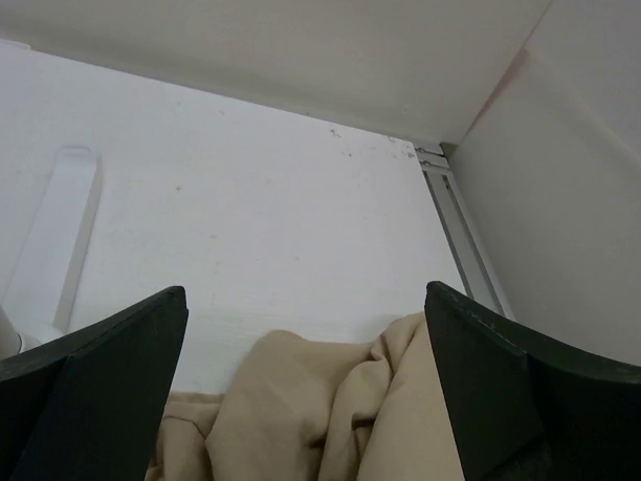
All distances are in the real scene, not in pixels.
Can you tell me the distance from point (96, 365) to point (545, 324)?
397mm

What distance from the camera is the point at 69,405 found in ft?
0.261

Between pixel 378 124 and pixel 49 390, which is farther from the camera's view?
pixel 378 124

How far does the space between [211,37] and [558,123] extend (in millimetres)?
384

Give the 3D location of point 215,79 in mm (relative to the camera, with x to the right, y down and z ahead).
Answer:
(-127, -195, 499)

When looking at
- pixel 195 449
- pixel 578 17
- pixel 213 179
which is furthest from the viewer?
pixel 578 17

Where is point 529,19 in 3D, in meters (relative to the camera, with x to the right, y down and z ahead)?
(0.236, -0.249, 0.462)

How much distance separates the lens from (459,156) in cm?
57.5

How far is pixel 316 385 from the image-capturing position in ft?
0.777

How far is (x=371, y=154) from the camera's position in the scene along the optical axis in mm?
486

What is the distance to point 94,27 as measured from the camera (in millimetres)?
448

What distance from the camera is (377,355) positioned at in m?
0.264

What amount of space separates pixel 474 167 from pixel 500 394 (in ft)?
1.622

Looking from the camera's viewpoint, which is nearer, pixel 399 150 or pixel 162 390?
pixel 162 390

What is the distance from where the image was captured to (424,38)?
47.5 centimetres

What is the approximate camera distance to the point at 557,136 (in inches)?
16.30

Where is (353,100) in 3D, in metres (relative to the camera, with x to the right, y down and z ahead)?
(0.042, -0.181, 0.532)

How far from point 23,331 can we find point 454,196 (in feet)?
1.451

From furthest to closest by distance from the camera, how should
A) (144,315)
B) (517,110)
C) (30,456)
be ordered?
(517,110) > (144,315) > (30,456)

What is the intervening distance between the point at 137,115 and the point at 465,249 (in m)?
0.360

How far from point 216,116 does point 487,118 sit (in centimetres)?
34.0

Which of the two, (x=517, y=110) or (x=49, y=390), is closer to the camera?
(x=49, y=390)

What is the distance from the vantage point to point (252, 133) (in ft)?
1.456
